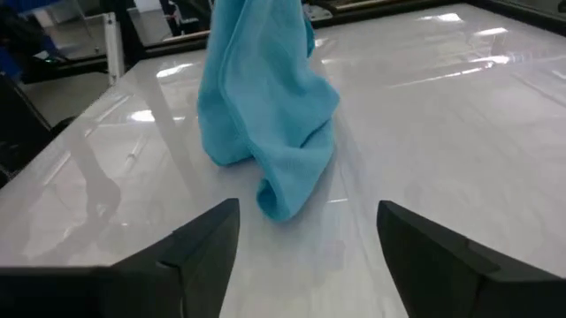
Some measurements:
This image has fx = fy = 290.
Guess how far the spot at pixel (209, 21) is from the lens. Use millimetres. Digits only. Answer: 608
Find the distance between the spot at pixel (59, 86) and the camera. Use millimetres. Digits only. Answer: 659
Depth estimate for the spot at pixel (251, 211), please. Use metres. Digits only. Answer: 0.236
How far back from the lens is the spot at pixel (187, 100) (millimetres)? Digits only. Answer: 429
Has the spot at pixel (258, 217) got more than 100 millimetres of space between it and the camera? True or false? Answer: True.
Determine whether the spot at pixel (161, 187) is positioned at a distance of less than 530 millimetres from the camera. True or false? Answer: True.
